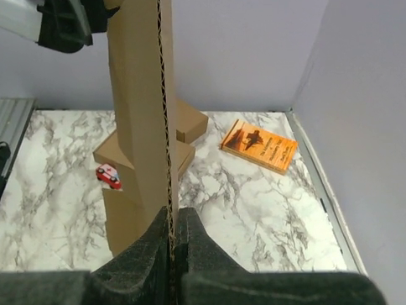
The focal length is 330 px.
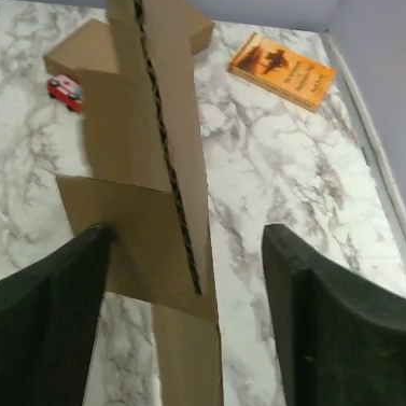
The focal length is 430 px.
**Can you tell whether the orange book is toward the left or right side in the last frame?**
right

